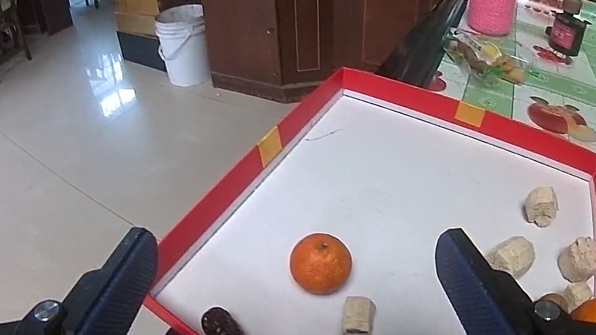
Operator: Using clock directions with 12 straight ahead, is the white bucket near column 179, row 26 nearer 3 o'clock or 9 o'clock for someone behind the camera facing the same way?
(A) 3 o'clock
(B) 9 o'clock
Robot: (B) 9 o'clock
Operator: Should the robot plan a wider path for the white bucket near column 179, row 26 than for the orange near column 319, row 258?
(A) no
(B) yes
Robot: (B) yes
